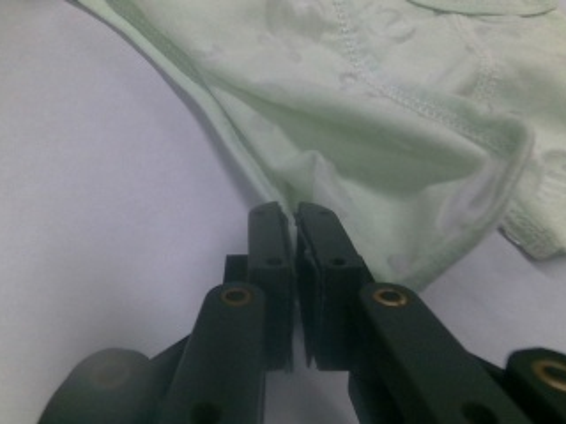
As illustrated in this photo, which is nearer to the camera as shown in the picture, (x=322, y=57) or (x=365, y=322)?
(x=365, y=322)

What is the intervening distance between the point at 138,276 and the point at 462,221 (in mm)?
86

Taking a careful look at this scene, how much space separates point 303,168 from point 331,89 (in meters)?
0.029

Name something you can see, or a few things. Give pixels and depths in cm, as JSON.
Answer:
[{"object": "garment", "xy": [411, 113], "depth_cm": 11.5}]

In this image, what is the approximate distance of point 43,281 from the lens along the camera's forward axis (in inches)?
3.94

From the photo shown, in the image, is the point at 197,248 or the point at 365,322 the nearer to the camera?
the point at 365,322

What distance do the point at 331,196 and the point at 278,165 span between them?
0.056ft

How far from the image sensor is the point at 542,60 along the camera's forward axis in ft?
0.487

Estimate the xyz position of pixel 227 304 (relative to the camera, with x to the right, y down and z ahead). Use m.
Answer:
(-0.009, 0.015, 0.064)

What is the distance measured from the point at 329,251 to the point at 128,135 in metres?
0.082

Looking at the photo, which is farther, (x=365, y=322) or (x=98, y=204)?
(x=98, y=204)

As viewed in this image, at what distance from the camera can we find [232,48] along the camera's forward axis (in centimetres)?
11.7

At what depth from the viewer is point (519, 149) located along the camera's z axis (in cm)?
10.7

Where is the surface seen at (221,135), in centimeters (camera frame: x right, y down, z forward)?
(-1.8, -2.2, 11.1)

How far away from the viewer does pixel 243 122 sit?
113 millimetres

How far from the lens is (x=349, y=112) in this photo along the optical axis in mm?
111

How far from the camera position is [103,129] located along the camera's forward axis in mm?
122

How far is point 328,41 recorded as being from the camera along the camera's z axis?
135mm
